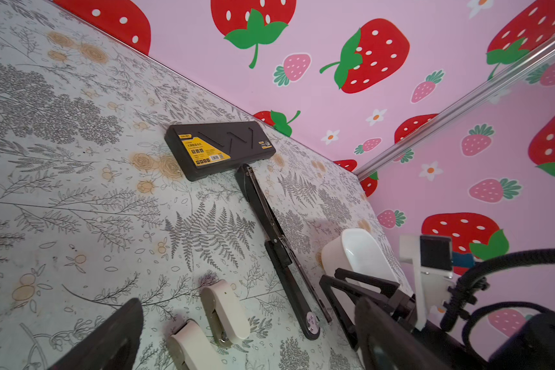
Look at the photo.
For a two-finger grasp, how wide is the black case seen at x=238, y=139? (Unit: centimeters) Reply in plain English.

I'd say 9.2 cm.

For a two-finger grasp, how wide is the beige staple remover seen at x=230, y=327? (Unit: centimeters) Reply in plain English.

I'd say 4.3 cm.

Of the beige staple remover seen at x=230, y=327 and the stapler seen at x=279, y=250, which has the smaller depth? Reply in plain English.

The beige staple remover is nearer.

